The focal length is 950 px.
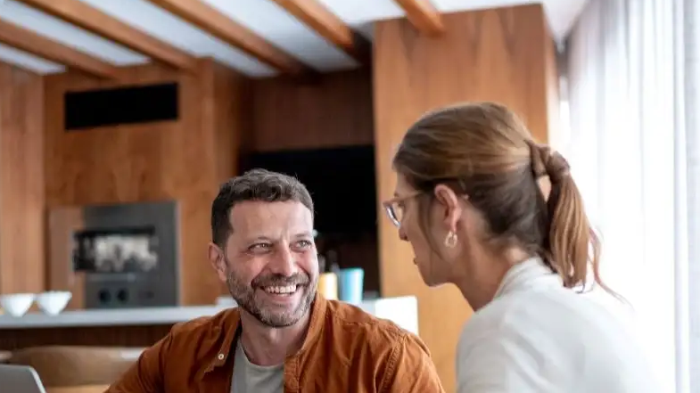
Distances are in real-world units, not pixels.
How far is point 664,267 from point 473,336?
267cm

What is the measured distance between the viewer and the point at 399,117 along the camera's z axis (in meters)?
5.53

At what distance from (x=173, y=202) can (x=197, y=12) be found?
1.55 meters

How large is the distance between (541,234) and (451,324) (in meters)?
4.06

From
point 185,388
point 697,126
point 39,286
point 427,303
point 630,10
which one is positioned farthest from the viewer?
point 39,286

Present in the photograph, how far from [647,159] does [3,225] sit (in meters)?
4.12

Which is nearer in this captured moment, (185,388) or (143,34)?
(185,388)

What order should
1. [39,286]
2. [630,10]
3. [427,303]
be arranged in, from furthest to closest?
[39,286], [427,303], [630,10]

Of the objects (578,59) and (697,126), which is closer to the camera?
(697,126)

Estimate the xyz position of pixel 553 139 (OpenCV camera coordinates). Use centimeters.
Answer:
(114, -32, 537)

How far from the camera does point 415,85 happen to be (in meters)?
5.51

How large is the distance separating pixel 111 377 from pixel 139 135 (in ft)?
10.6

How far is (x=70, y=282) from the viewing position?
20.5 ft

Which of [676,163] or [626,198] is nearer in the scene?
[676,163]

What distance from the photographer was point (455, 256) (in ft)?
4.15

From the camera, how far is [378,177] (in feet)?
18.2

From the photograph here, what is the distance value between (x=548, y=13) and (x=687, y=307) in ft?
9.66

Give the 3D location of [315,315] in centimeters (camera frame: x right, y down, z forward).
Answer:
(-7, 24, 191)

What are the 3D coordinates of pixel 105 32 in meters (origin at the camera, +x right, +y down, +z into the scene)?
(-1.31, -0.88, 5.13)

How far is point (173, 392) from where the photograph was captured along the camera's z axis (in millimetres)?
1914

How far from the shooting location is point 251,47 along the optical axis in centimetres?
559

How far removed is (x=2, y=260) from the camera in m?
5.96

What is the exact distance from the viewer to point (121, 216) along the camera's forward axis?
20.3ft
